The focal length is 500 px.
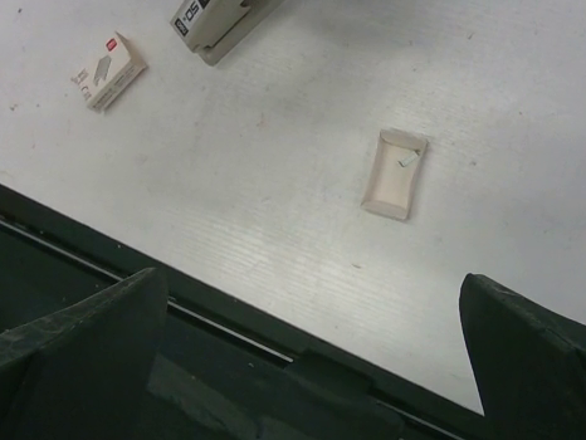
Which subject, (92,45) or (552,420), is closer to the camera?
(552,420)

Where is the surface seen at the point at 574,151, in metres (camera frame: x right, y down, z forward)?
(0.169, -0.041, 0.286)

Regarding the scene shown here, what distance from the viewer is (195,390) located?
0.374m

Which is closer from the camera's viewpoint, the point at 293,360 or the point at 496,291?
the point at 496,291

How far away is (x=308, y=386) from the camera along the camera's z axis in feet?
1.138

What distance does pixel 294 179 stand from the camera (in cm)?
34.5

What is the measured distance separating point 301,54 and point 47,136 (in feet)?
0.737

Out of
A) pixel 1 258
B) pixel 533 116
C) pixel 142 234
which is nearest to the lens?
pixel 533 116

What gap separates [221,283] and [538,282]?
21.4 cm

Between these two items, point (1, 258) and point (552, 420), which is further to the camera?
point (1, 258)

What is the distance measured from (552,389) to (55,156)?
16.27 inches

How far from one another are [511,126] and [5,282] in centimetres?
41.6

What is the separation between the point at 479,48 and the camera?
0.991 feet

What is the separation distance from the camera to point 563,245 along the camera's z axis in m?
0.289

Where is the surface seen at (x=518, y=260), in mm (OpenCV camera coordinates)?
(139, 25, 298)

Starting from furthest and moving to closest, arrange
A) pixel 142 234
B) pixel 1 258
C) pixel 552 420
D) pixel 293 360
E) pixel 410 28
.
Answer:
pixel 1 258 > pixel 142 234 > pixel 293 360 > pixel 410 28 > pixel 552 420

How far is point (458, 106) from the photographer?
12.10 inches

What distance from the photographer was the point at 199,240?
1.217 feet

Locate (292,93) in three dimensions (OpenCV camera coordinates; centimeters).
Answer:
(0.0, -8.8, 34.4)

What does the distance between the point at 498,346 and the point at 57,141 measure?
394 mm

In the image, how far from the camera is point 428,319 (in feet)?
1.040

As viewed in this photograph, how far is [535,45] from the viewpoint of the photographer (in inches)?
11.48

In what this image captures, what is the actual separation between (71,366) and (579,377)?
8.9 centimetres
